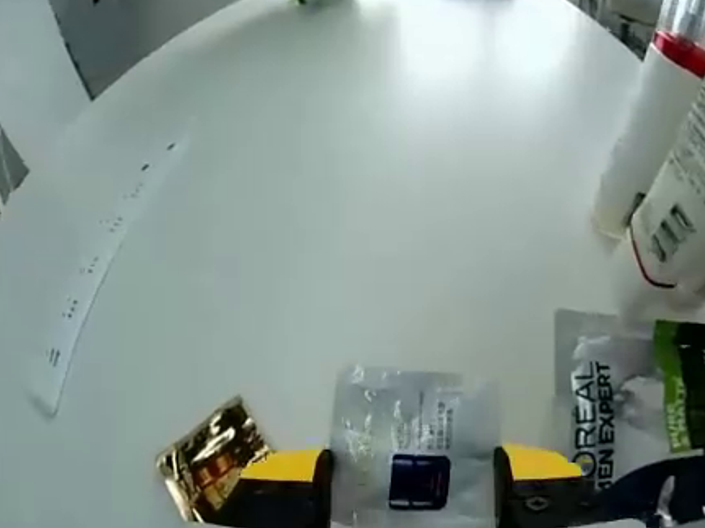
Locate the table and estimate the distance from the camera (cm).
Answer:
[365,178], 22.4 cm

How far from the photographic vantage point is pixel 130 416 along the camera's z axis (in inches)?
6.20

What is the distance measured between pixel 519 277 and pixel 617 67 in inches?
16.95

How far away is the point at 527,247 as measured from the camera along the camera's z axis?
17.4cm

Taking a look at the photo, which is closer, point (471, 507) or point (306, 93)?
point (471, 507)

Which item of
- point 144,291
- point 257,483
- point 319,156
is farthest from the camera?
point 319,156

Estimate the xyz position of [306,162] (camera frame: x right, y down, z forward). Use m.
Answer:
(-0.035, -0.074, 0.245)

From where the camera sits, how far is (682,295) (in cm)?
11.9

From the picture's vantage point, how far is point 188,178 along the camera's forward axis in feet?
0.87

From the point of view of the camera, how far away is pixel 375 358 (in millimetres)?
155

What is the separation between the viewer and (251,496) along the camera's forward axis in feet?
0.23

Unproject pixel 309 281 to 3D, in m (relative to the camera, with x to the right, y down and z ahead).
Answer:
(-0.023, 0.009, 0.185)

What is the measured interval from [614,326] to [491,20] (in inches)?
21.33

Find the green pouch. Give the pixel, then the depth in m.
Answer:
[673, 420], 0.099 m

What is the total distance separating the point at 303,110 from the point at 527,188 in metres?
0.20

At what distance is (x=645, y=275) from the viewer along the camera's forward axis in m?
0.12

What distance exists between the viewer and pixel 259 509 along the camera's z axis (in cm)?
6.6

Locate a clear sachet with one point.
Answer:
(414, 447)

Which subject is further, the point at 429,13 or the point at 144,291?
the point at 429,13

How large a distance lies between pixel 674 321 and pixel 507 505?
158 mm
